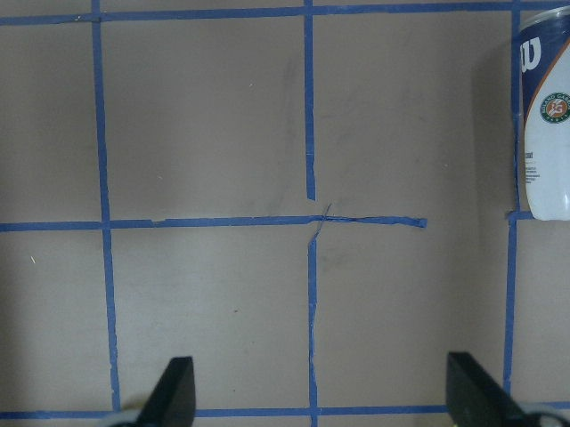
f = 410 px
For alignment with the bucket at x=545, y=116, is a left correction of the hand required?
No
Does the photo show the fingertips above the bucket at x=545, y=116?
No.
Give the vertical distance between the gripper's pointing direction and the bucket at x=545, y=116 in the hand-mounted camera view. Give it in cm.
13.0 cm up.
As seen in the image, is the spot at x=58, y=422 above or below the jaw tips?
In the image, the spot at x=58, y=422 is below the jaw tips.
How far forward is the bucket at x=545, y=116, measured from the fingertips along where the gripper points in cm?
The bucket at x=545, y=116: 28.0 cm.
